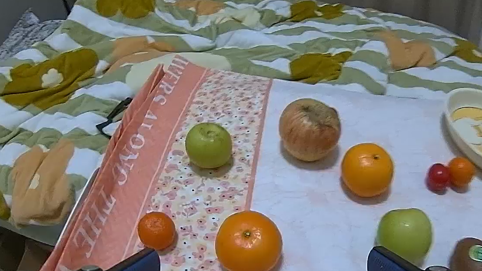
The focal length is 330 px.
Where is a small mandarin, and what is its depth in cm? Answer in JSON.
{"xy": [157, 230], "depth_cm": 28.5}
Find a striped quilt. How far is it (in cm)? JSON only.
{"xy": [23, 100], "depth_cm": 73.1}
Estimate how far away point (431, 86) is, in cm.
85.2
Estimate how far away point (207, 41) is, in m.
0.958
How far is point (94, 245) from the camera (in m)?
0.288
